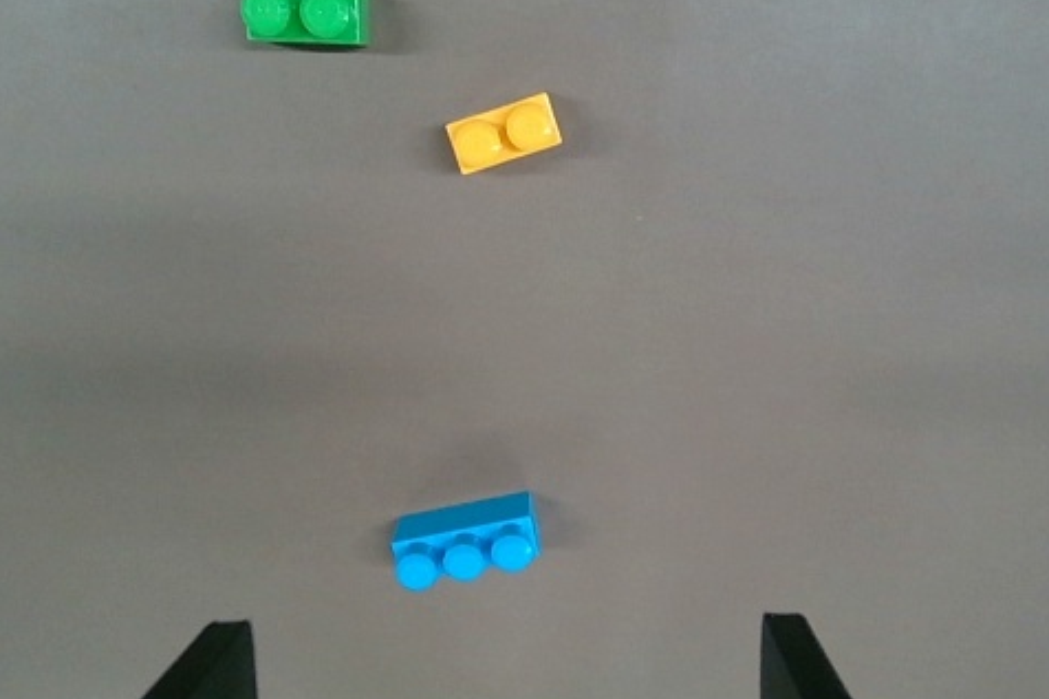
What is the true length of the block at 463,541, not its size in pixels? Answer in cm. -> 9.6 centimetres.
